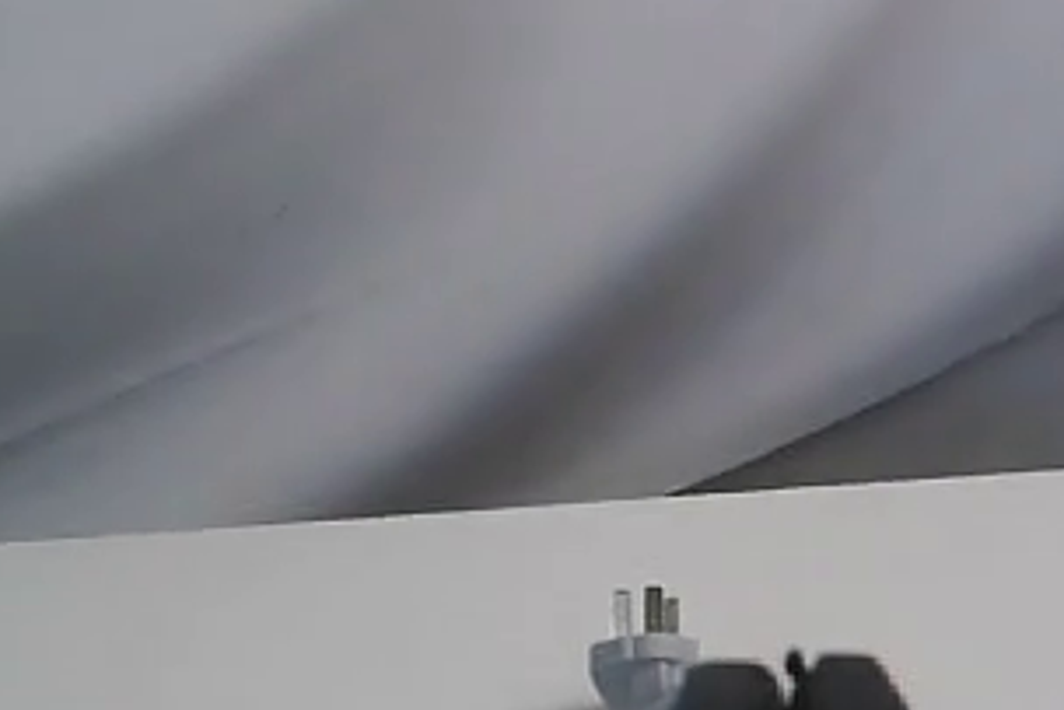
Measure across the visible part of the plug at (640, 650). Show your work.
Physical span ≈ 4.0 cm
Edges: (607, 709), (670, 601)
Span in the image = √((670 - 607)² + (709 - 601)²) = 125 px
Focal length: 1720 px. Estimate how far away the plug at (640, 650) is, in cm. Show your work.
Depth = focal length × physical span / span in the image = 1720 × 4.0 / 125 = 55.0 cm
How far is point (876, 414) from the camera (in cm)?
96.3
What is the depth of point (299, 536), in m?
0.71
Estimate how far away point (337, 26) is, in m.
0.85
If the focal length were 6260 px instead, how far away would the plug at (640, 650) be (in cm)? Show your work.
Depth = focal length × physical span / span in the image = 6260 × 4.0 / 125 = 200.3 cm
